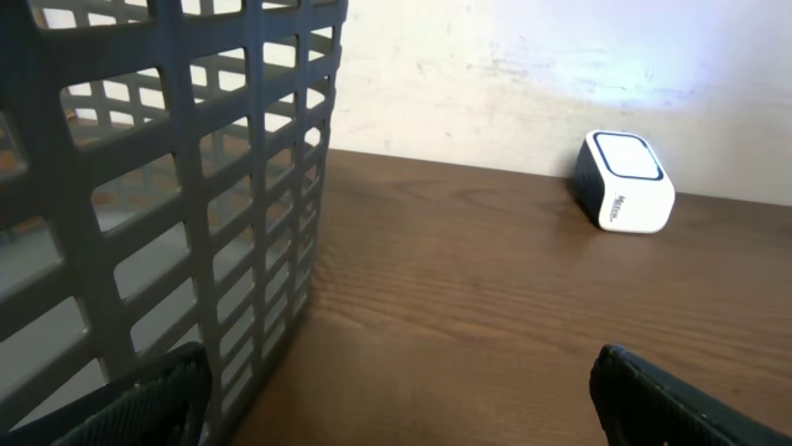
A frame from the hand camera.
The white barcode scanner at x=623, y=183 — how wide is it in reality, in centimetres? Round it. Best guess: 12 cm.
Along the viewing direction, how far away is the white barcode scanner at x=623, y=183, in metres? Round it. Around 0.45 m.
